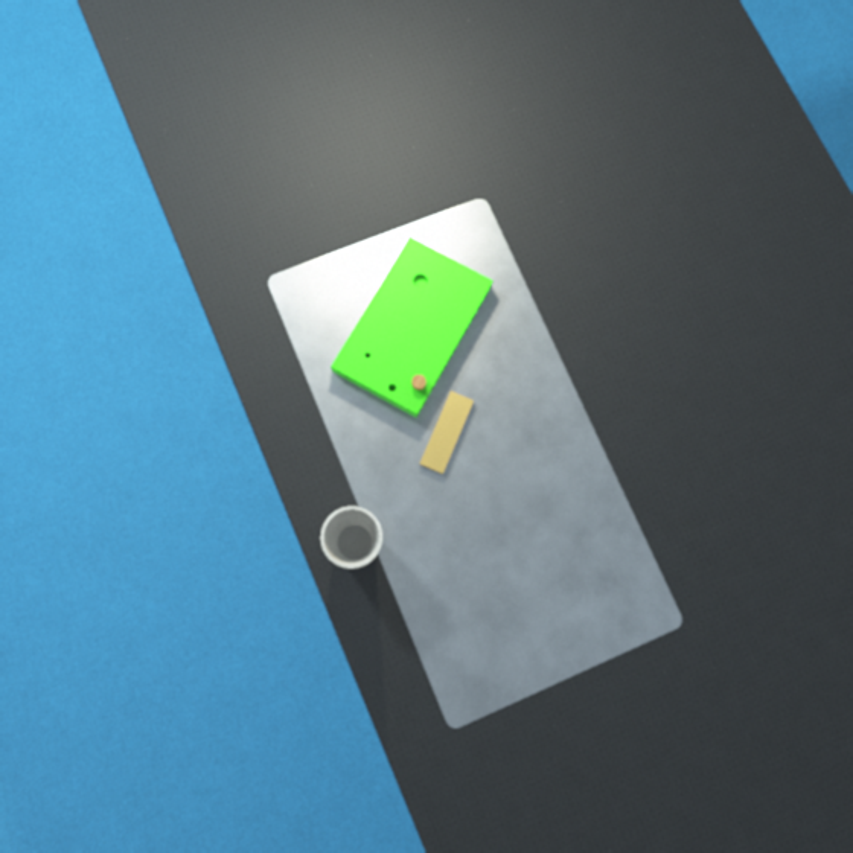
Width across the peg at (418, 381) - 0.019 meters
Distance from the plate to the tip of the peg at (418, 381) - 0.009 meters
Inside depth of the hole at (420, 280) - 0.007 meters
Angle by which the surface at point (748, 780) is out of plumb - 90°
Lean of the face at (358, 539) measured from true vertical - 90°
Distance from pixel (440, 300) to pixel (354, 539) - 0.334 meters
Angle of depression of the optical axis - 78°
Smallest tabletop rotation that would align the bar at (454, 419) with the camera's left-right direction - 67°
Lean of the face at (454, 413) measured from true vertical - 90°
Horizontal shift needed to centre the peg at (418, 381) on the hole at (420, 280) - 0.141 meters
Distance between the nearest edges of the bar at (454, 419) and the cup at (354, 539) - 0.104 meters
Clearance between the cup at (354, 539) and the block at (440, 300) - 0.152 meters
